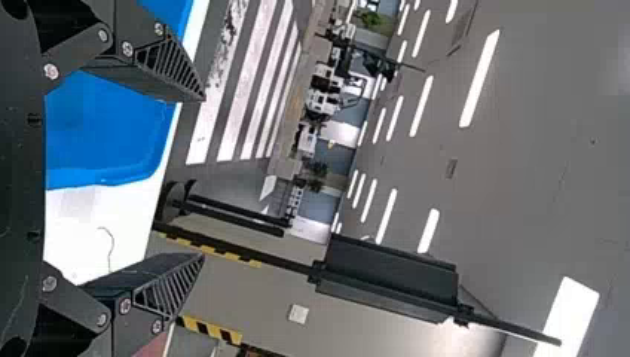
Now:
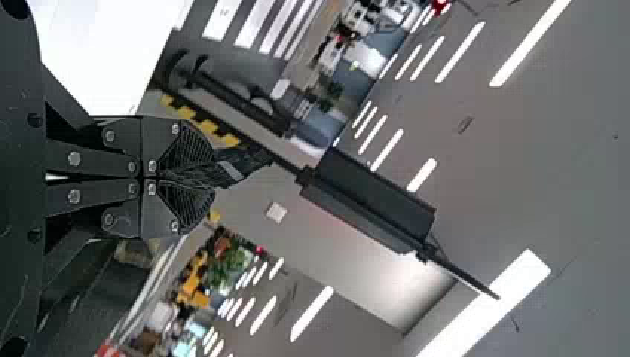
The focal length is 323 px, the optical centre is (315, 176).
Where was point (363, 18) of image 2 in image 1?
[326, 101]
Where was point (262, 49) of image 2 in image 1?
[243, 156]
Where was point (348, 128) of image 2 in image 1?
[344, 201]
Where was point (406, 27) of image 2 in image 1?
[367, 96]
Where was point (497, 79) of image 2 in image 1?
[464, 120]
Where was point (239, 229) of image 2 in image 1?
[264, 344]
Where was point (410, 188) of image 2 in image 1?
[422, 246]
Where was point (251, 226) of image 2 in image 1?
[276, 335]
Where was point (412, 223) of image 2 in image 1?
[437, 288]
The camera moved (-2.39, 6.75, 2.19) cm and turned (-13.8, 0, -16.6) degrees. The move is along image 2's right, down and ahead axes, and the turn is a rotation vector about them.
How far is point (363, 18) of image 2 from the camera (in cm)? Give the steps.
In image 1: (326, 101)
Lens distortion: small
With the camera's turn undone = (326, 101) rotated by (13.8, 0, 16.6) degrees = (362, 21)
Shift in y = 21 - 18 = 3 px, too small to triangulate
Depth: about 705.0 cm
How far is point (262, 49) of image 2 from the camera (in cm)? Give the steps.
In image 1: (243, 156)
Lens distortion: small
With the camera's turn undone = (243, 156) rotated by (13.8, 0, 16.6) degrees = (260, 55)
Shift in y = 55 - 49 = 6 px, too small to triangulate
Depth: about 355.8 cm
